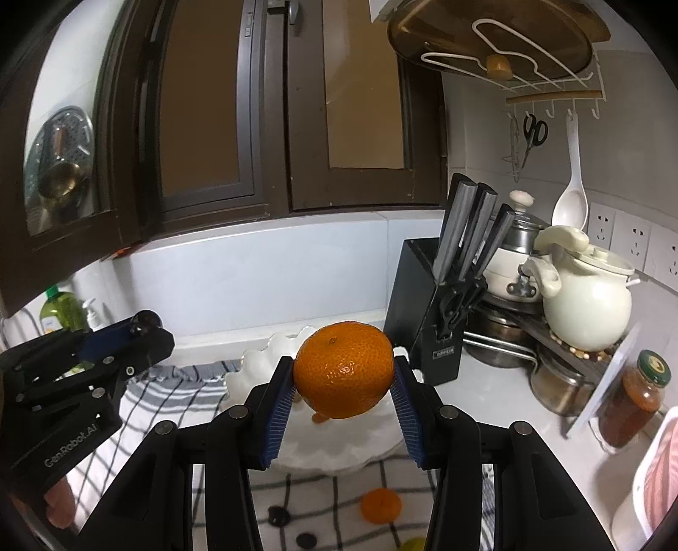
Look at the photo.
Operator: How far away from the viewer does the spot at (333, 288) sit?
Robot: 50.6 centimeters
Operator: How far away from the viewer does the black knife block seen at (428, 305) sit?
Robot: 33.4 centimeters
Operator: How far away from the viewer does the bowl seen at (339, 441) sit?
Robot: 31.3 centimeters
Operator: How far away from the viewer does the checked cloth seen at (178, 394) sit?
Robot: 38.7 centimeters
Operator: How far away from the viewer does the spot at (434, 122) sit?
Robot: 47.6 centimeters
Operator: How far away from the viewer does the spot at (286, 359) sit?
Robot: 11.7 centimeters
